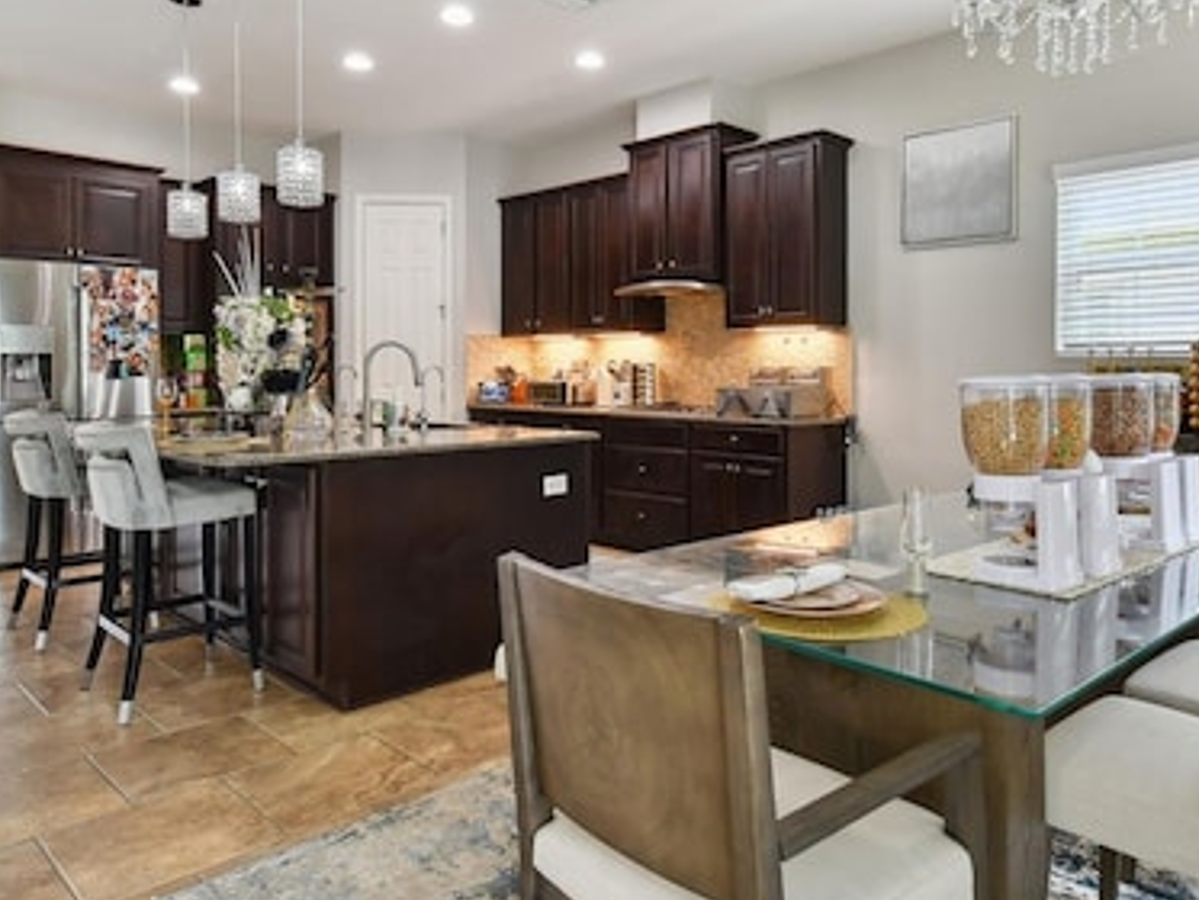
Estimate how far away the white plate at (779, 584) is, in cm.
160.6
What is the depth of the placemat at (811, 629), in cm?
147.5
